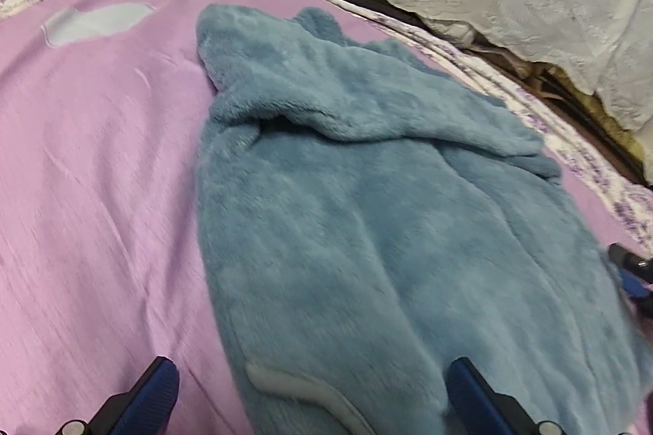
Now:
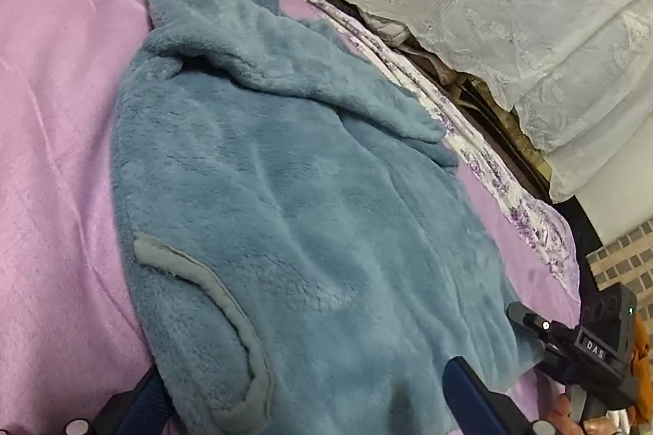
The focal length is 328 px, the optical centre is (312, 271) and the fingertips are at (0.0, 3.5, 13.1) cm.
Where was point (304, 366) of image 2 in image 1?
out of view
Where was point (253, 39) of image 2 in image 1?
[328, 80]
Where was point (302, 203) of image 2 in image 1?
[418, 280]
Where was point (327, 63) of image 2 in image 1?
[411, 90]
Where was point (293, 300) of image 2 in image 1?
[421, 406]
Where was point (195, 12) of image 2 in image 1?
[257, 67]
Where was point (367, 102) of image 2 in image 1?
[463, 128]
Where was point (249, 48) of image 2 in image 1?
[327, 94]
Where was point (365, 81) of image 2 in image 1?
[454, 101]
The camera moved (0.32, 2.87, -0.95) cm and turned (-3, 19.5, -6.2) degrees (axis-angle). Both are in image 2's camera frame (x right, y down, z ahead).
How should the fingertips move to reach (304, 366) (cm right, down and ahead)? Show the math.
Match in image 1: out of view, so can't triangulate
Depth by eye: about 10.2 cm
Right of the camera = (x - centre x) * depth / focal length = (304 - 312) * 10.2 / 328 = -0.2 cm
Down from the camera = (y - centre y) * depth / focal length = (366 - 271) * 10.2 / 328 = 3.0 cm
Offset = (right, down, depth) - fingertips = (-0.2, 3.0, 10.2) - (0.0, 3.5, 13.1) = (-0.2, -0.5, -2.9) cm
Between the fingers? maybe
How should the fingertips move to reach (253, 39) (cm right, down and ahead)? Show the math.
Match in image 1: (328, 80)
Lens distortion: too large to triangulate
Depth by eye: about 18.0 cm
Right of the camera: about -4.0 cm
Down from the camera: about -15.9 cm
Offset = (right, down, depth) - fingertips = (-4.0, -15.9, 18.0) - (0.0, 3.5, 13.1) = (-4.0, -19.4, 4.9) cm
Between the fingers? no
